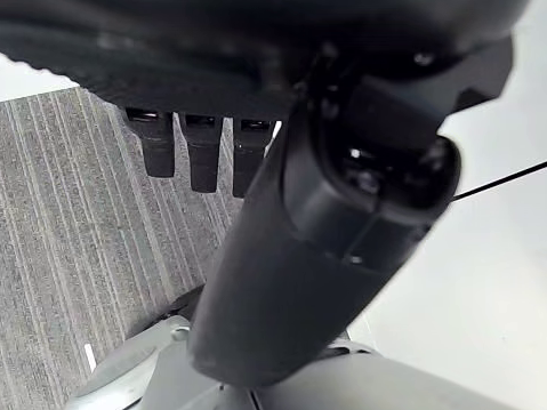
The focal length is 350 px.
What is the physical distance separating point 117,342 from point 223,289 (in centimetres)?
56.5

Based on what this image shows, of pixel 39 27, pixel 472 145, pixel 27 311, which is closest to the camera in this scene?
pixel 39 27

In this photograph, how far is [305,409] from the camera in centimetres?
9.0

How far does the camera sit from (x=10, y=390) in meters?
0.498

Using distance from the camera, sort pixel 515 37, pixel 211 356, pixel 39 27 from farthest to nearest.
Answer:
1. pixel 515 37
2. pixel 211 356
3. pixel 39 27

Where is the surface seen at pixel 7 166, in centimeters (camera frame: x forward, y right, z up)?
(54.9, -43.8, 6.4)

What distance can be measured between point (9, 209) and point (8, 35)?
2.055 ft

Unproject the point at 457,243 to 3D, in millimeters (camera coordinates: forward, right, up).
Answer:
(333, 171, -36)

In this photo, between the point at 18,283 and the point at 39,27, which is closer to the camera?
the point at 39,27

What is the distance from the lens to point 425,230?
55mm

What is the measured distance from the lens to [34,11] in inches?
1.71

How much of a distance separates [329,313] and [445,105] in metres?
0.040

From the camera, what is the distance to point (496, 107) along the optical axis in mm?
244

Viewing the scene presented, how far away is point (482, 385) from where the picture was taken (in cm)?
37.6

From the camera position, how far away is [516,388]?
33.0 cm

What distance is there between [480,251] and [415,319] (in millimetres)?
188

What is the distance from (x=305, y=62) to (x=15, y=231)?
641 mm

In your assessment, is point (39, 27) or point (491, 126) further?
point (491, 126)

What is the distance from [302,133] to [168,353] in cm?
15.0

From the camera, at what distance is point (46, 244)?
54.2 centimetres

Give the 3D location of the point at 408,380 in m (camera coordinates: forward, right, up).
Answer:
(0.101, 0.038, -0.050)

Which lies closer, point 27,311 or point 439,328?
point 439,328

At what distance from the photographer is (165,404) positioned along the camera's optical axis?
0.119 metres
